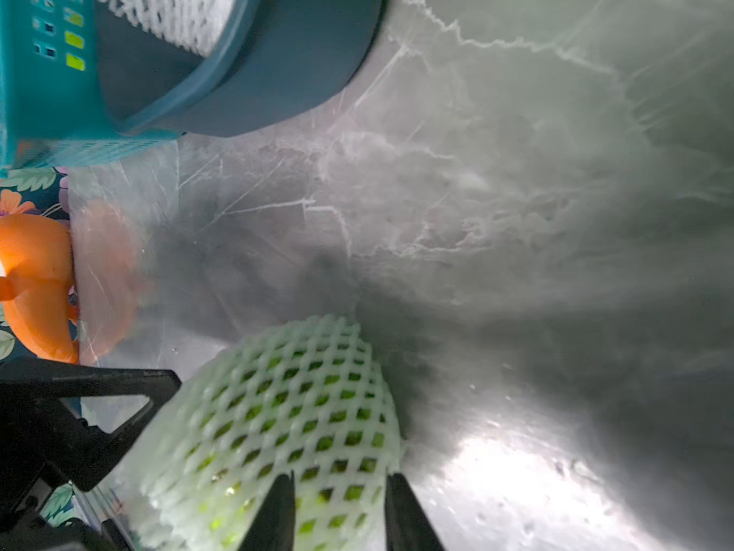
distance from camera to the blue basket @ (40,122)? 18 centimeters
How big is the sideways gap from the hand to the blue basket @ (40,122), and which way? 15 centimeters to the left
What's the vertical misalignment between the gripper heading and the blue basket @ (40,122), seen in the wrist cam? 8 centimeters up
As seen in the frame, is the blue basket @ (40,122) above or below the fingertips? above
